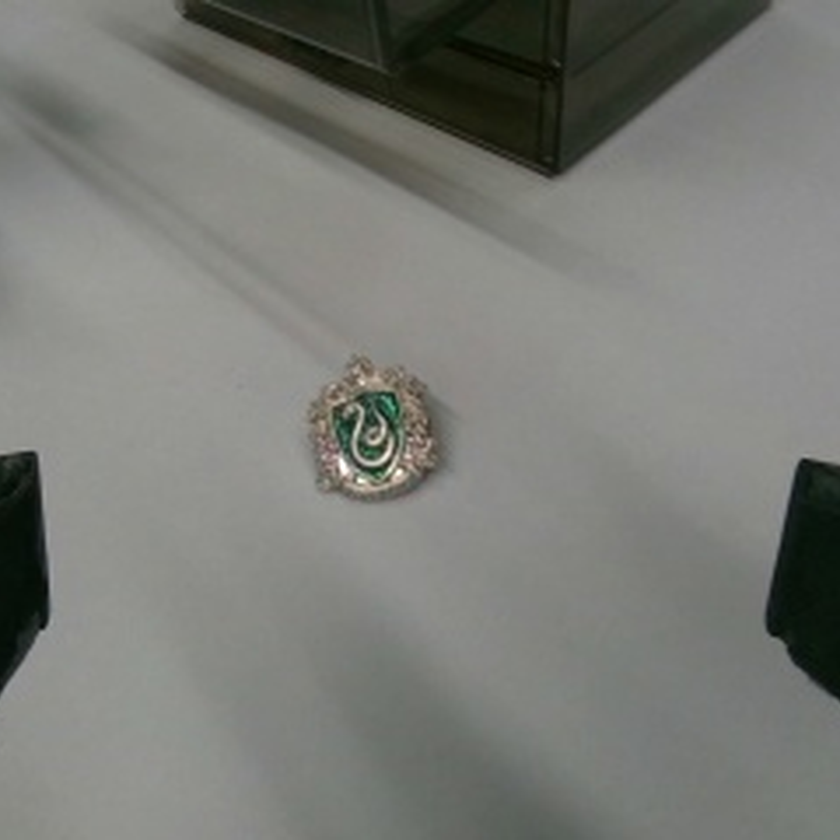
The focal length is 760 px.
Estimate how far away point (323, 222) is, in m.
0.266
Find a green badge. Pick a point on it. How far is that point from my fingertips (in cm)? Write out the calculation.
Where the fingertips would meet: at (387, 478), depth ≈ 11.2 cm
Green badge: at (376, 428), depth ≈ 20.0 cm
Forward = object depth - fingertip depth = 20.0 - 11.2 = 8.8 cm
Right of the fingertips ≈ 0.4 cm
Down from the fingertips ≈ -0.7 cm
Distance = √(forward² + right² + down²) = √(8.8² + 0.4² + (-0.7)²) = 8.8 cm
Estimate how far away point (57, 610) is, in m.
0.199
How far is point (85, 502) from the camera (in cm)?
21.7
